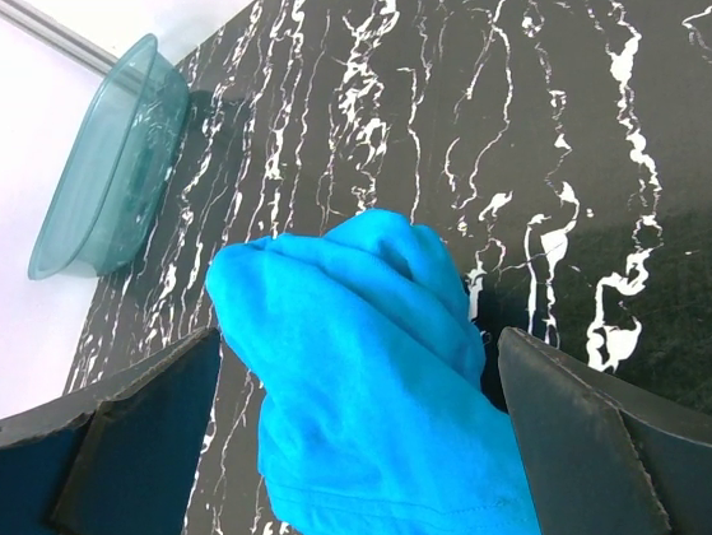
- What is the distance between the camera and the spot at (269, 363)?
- The depth is 9.2 inches.
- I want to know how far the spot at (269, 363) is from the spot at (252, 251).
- About 3.5 inches, straight-line.
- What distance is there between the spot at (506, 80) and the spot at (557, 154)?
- Just about 3.0 inches.
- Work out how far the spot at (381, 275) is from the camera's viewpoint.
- Looks like 8.8 inches.
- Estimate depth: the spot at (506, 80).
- That's 12.7 inches.
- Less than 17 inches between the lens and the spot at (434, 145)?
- Yes
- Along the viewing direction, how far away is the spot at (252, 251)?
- Around 11.9 inches.
